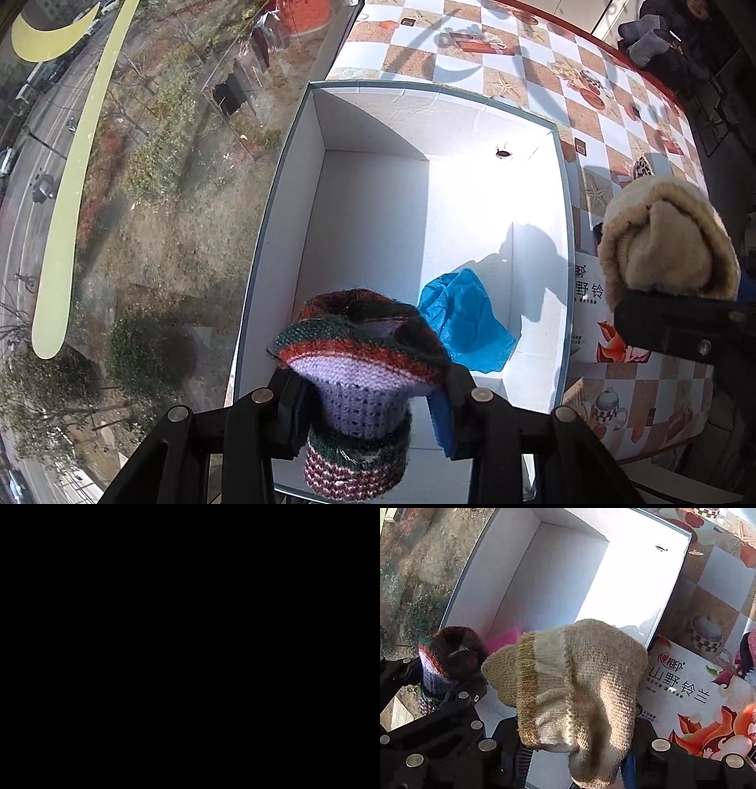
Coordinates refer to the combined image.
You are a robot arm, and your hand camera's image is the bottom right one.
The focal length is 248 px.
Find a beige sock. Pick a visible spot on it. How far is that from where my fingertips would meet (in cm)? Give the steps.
Where the fingertips would meet: pixel (578, 702), depth ≈ 12.9 cm
Beige sock: pixel (574, 702), depth ≈ 8.4 cm
Forward = object depth − fingertip depth = 8.4 − 12.9 = -4.5 cm
Right of the fingertips ≈ -0.2 cm
Down from the fingertips ≈ -1.3 cm
Distance = √(forward² + right² + down²) = √((-4.5)² + (-0.2)² + (-1.3)²) = 4.7 cm
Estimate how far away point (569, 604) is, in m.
0.308
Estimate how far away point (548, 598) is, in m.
0.316
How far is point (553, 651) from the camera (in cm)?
9.0
